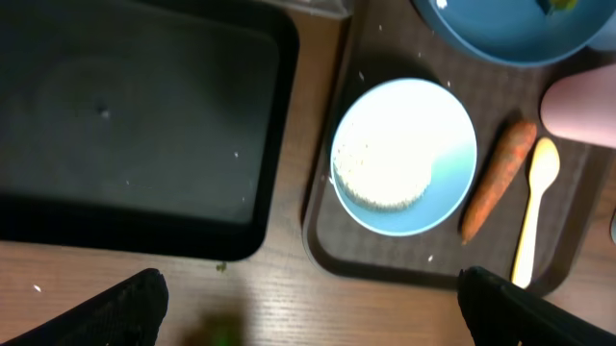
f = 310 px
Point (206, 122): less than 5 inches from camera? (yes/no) no
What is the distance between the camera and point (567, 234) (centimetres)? 33.3 centimetres
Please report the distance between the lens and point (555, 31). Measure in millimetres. 267 millimetres
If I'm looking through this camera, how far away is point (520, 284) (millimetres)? 332 millimetres
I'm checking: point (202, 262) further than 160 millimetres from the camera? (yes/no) yes
